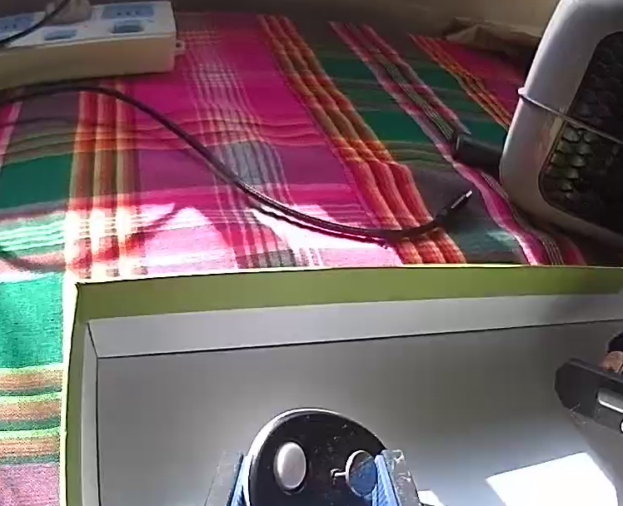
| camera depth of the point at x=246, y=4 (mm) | 434 |
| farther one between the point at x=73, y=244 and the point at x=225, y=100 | point at x=225, y=100 |
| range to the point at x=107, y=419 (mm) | 132 |
